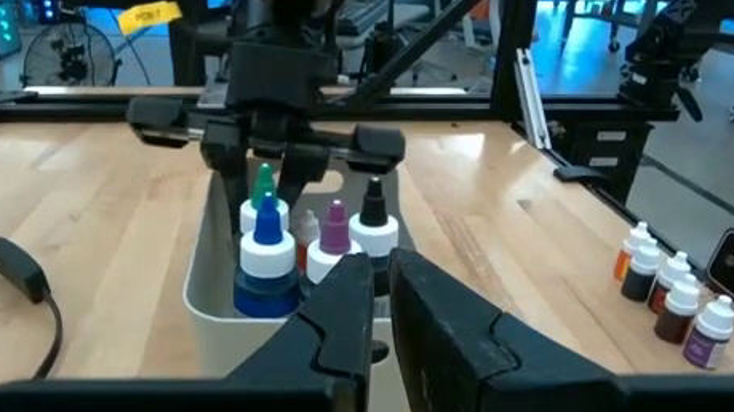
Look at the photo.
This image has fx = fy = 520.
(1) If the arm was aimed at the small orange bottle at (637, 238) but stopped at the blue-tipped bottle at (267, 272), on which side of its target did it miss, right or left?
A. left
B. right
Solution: A
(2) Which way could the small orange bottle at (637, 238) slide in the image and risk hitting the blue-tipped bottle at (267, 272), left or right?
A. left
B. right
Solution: A
